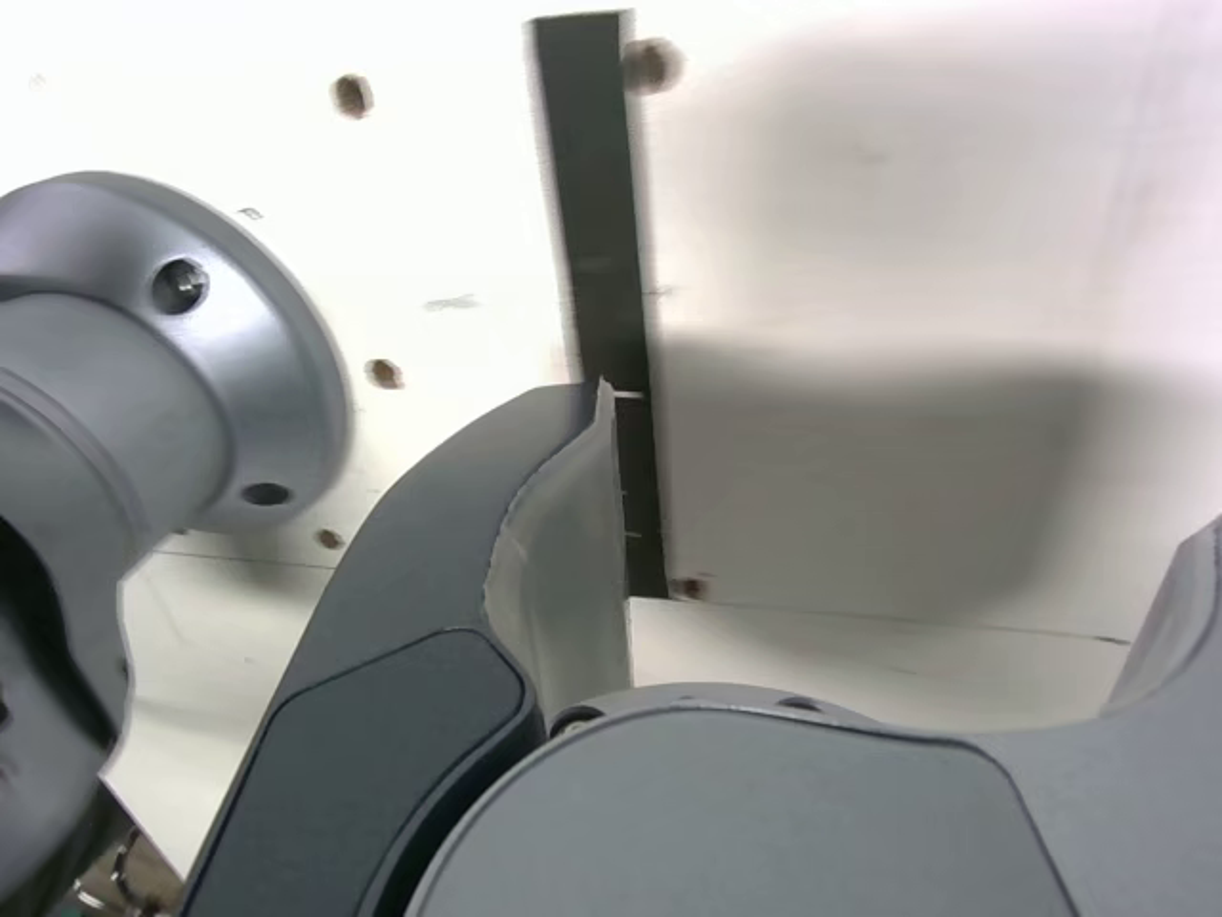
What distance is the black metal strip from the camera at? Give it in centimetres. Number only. 14.2
